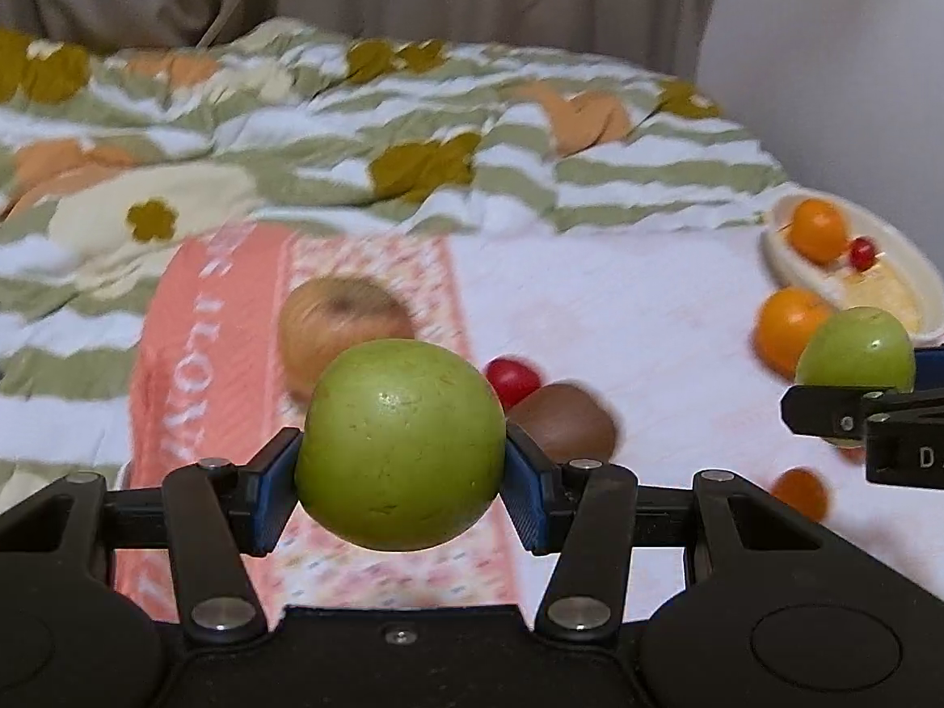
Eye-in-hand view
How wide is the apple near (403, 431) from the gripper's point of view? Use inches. ~1.7 in
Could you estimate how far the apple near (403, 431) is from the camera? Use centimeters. ~11.8 cm
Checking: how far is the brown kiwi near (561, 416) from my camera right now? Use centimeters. ~27.5 cm
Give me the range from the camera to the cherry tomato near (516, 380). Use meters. ~0.310 m
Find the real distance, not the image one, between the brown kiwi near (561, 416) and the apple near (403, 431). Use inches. ~6.9 in
